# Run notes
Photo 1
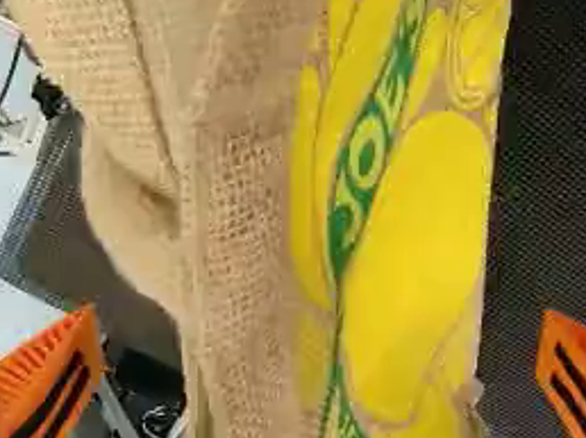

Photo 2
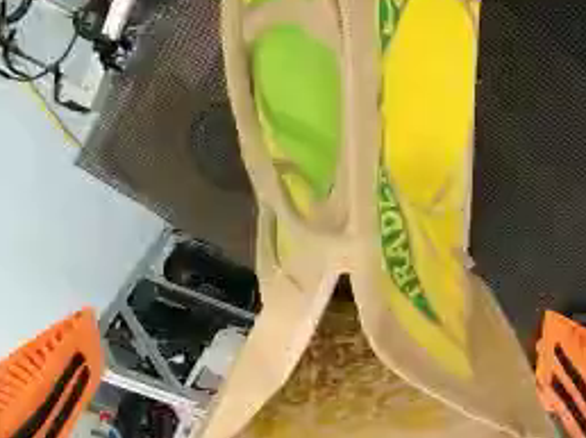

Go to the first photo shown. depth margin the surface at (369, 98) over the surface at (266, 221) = 2.5 inches
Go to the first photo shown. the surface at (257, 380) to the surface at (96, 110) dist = 2.4 inches
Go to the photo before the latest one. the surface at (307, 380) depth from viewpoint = 5.6 inches
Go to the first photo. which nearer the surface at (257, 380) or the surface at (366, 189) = the surface at (257, 380)
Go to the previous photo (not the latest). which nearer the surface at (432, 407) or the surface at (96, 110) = the surface at (96, 110)
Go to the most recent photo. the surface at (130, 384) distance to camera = 30.5 inches
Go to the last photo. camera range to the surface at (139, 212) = 51.7 inches
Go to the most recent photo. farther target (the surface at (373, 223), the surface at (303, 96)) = the surface at (303, 96)
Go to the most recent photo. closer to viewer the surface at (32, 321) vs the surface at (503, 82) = the surface at (503, 82)
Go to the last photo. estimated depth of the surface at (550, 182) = 21.6 inches
